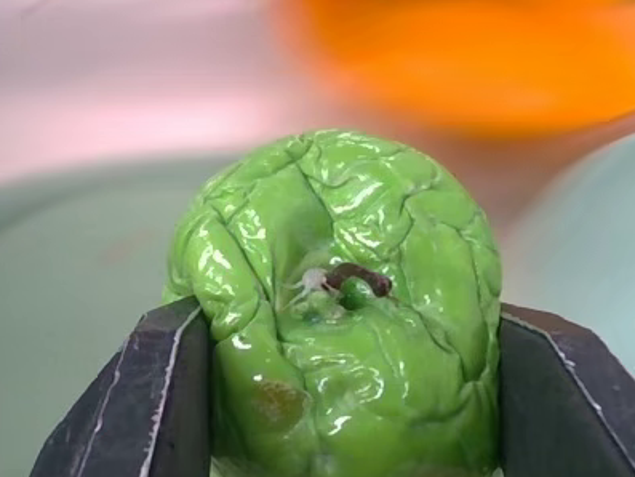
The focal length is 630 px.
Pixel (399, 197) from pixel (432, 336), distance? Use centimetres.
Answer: Approx. 2.2 cm
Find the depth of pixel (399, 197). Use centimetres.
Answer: Approx. 9.4 cm
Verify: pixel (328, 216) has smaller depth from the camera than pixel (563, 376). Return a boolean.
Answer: False
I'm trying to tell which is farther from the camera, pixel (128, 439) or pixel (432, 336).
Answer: Pixel (432, 336)
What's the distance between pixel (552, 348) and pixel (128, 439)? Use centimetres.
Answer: Approx. 4.8 cm
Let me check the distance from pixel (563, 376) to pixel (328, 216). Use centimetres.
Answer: Approx. 3.9 cm
